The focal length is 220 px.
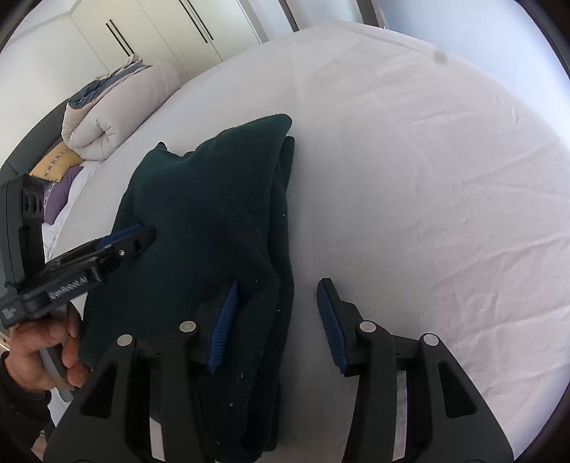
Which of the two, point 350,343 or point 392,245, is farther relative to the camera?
point 392,245

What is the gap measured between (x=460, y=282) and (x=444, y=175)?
9.6 centimetres

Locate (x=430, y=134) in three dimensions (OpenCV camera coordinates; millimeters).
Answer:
(159, -104, 176)

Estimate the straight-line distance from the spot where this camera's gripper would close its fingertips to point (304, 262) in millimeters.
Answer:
48

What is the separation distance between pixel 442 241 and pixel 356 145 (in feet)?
0.444

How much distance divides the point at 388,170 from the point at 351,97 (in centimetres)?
16.0

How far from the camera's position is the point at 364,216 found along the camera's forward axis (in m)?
0.170

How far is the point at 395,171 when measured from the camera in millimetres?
177

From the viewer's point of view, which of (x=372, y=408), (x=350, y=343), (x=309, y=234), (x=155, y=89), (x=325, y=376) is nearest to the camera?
(x=372, y=408)

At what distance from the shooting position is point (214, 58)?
1.719 m

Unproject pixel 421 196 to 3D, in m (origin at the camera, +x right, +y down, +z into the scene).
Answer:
(0.118, -0.030, 0.154)

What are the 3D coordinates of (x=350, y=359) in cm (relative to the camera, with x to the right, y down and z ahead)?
(2.6, 4.7, 6.8)

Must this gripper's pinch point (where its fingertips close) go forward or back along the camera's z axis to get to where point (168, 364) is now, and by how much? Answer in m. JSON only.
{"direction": "back", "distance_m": 0.072}

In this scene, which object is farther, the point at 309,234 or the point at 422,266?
the point at 309,234

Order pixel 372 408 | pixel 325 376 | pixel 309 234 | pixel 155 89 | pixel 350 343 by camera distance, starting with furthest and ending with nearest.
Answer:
pixel 155 89
pixel 309 234
pixel 325 376
pixel 350 343
pixel 372 408

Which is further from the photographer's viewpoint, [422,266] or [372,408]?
[422,266]

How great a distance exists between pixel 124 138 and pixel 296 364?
1.354m

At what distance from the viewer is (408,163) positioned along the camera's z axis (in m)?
0.174

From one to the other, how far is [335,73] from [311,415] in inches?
18.93

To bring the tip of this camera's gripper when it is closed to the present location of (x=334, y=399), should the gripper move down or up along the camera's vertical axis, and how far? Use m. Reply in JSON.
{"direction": "down", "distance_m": 0.070}

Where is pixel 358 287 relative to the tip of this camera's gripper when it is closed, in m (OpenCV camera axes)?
(0.054, 0.002, 0.014)

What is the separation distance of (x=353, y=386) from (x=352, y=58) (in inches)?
21.40

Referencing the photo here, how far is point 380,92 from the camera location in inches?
9.62

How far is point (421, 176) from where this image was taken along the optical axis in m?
0.161

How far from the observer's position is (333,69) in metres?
0.342

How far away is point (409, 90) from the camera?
0.734 ft

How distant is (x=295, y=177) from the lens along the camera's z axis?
0.225 m
